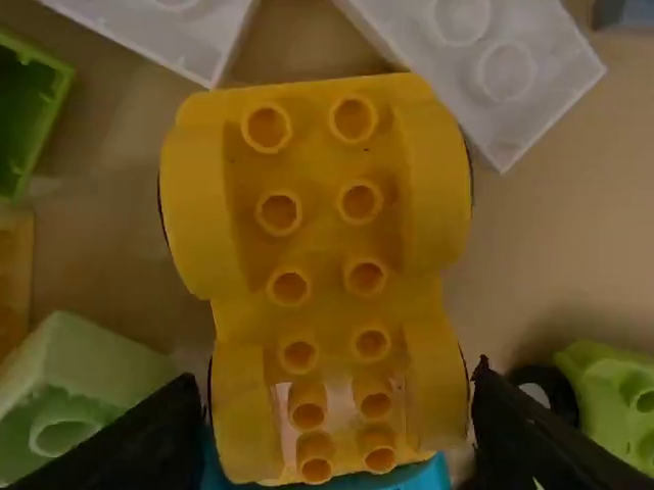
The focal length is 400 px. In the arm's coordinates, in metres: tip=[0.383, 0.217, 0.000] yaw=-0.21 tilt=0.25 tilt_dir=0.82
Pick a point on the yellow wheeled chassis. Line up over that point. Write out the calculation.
Yellow wheeled chassis: pixel (319, 239)
Going straight down, the gripper lands at: (337, 393)
Error right in the picture ~ -0.004 m
Error up in the picture ~ 0.039 m
Picture right, in the arm's axes = (cos(yaw), sin(yaw)) = (cos(-0.21), sin(-0.21)) = (0.978, -0.208)
Picture up, in the arm's axes = (-sin(yaw), cos(yaw)) = (0.208, 0.978)
Move = error right * picture right + error up * picture up = -0.004 * (0.978, -0.208) + 0.039 * (0.208, 0.978) = (0.004, 0.039) m
New position = tip + move = (0.383, 0.217) + (0.004, 0.039) = (0.387, 0.256) m
Distance to move = sqrt(0.004**2 + 0.039**2) = 0.039 m
Lined up already (within 0.02 m)? 0.039 >= 0.02, so no
